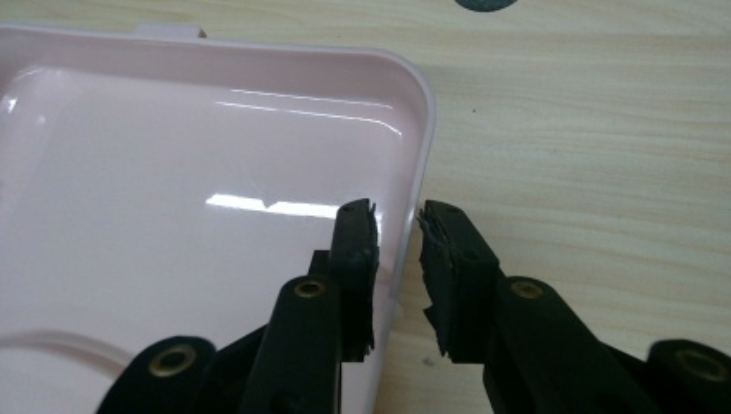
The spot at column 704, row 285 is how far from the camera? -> Around 17.7 cm.
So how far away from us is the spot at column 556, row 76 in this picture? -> Around 20.6 cm.
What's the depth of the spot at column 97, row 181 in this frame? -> Around 20.5 cm.
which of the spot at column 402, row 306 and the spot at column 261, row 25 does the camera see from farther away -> The spot at column 261, row 25.
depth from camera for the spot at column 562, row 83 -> Around 20.5 cm.
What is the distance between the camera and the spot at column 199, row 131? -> Around 19.5 cm.
